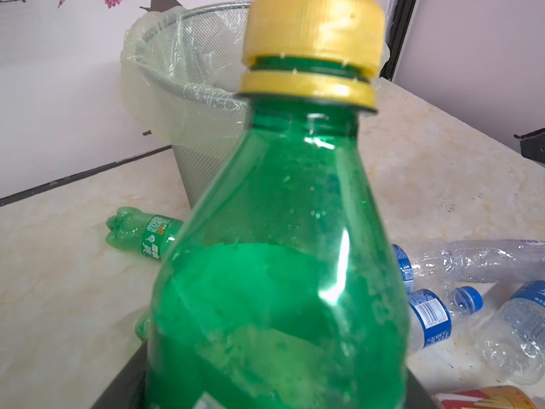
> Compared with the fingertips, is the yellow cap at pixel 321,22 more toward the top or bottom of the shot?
Top.
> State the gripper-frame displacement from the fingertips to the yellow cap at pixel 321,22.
Right: 13 millimeters; up: 86 millimeters; forward: 6 millimeters.
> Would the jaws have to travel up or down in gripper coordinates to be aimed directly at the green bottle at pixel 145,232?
Down.
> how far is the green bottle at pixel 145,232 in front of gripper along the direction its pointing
Approximately 292 millimeters.
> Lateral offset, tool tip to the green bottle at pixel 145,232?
Left: 161 millimeters.
